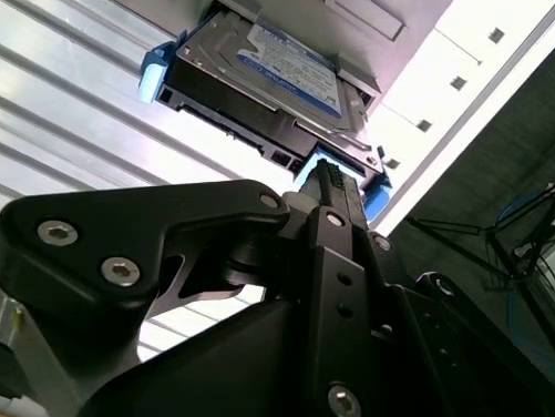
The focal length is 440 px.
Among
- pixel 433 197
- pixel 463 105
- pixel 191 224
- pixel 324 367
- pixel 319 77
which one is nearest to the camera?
pixel 324 367

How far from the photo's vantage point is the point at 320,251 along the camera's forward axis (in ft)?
0.324

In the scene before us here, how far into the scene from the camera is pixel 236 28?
0.799ft

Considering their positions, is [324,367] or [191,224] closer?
[324,367]

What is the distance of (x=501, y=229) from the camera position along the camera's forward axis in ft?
3.935

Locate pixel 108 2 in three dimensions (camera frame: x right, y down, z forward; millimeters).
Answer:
(-116, -141, 308)

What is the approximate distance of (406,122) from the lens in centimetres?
34.1

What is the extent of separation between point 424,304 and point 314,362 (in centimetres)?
3.5

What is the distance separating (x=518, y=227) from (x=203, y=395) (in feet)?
4.731

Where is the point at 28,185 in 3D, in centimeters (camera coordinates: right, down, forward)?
(-21.5, -1.9, 38.8)

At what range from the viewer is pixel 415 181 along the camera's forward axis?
0.368 meters

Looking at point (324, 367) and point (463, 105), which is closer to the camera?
point (324, 367)

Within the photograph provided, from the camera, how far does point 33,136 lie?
1.194 ft

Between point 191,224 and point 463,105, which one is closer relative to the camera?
point 191,224

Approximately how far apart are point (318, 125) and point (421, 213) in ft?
3.920

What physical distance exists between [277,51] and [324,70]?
39mm

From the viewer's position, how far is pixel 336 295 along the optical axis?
8.7 cm

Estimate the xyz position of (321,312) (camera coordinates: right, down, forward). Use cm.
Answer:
(0.8, 1.9, 8.1)

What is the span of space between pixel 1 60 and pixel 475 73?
0.350 metres

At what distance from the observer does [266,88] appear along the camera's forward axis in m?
0.192

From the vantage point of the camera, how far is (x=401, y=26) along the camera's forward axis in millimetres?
289

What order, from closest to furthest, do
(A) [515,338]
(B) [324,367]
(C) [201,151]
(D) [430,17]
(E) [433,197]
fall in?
(B) [324,367]
(D) [430,17]
(C) [201,151]
(E) [433,197]
(A) [515,338]

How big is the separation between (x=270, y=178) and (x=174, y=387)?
315mm
